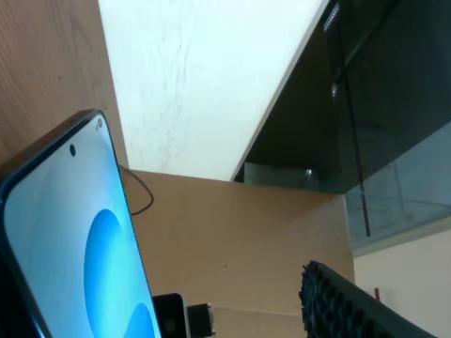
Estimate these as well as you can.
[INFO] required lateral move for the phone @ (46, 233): left
